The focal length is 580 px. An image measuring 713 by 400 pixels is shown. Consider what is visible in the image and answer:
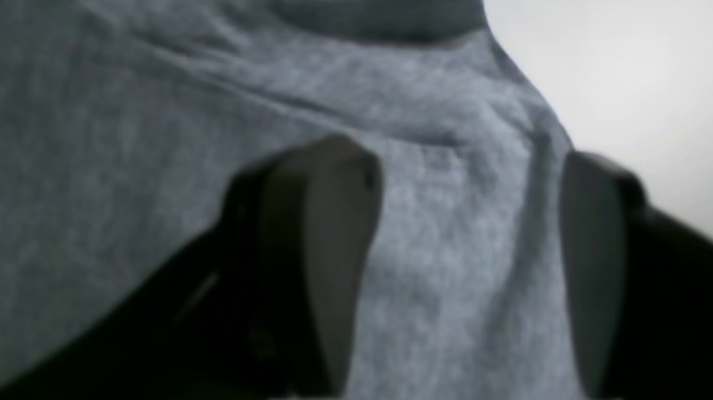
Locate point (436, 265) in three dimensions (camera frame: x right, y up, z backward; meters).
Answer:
(0.032, -0.026, -0.225)

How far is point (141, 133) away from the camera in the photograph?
0.680 ft

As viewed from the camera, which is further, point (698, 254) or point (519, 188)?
point (519, 188)

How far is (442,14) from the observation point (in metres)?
0.247

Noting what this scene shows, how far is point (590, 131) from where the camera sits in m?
0.260

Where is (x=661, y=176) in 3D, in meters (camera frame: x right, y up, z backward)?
(0.150, 0.012, -0.267)

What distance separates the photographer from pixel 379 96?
0.770 ft

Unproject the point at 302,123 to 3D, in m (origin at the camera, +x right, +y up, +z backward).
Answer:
(-0.018, 0.028, -0.223)

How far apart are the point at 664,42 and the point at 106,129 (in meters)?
0.260

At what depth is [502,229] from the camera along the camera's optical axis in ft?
0.772

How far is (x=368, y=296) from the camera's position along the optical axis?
0.215 meters

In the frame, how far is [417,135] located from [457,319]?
0.075 metres

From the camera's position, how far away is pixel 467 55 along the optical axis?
0.250 meters

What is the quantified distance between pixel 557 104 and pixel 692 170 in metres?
0.085

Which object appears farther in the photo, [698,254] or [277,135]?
[277,135]

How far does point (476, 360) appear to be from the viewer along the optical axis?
0.220 metres

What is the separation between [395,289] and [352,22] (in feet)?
0.349

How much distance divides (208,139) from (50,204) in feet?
0.166

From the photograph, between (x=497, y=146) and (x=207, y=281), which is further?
(x=497, y=146)

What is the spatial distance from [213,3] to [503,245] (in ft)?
0.465

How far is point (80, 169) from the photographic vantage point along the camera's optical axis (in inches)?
7.85
